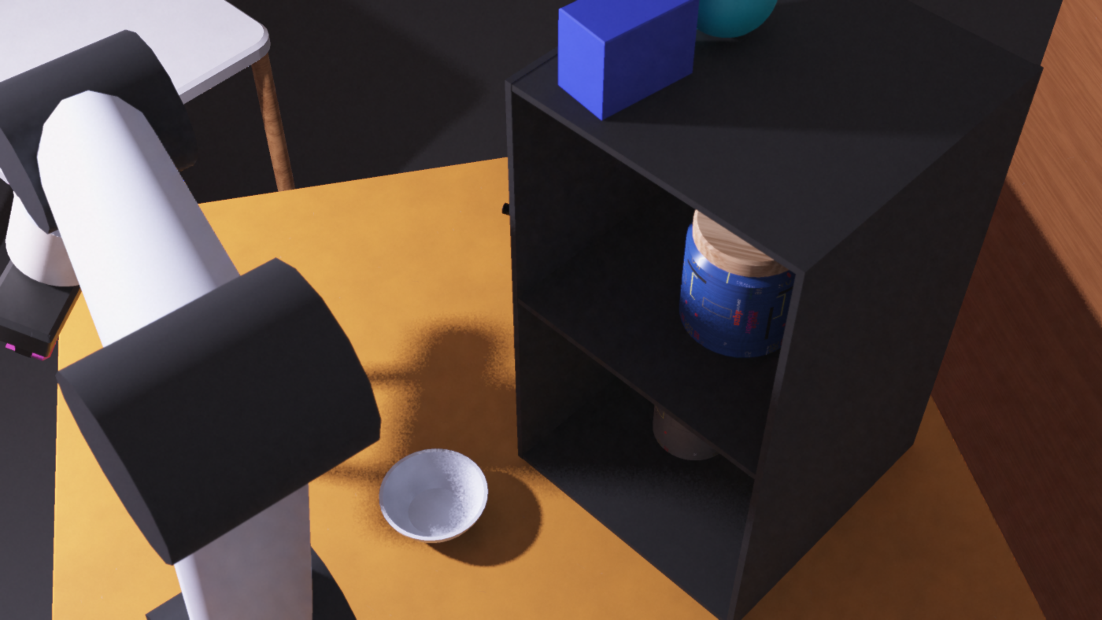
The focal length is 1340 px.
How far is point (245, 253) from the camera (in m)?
1.317
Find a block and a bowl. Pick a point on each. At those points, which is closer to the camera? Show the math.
Block: pixel (624, 49), depth: about 79.4 cm
Bowl: pixel (433, 495), depth: about 112.8 cm
Comparison: 79.4 < 112.8
Closer to the camera: block
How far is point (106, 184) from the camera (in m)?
0.755
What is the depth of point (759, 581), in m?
1.035
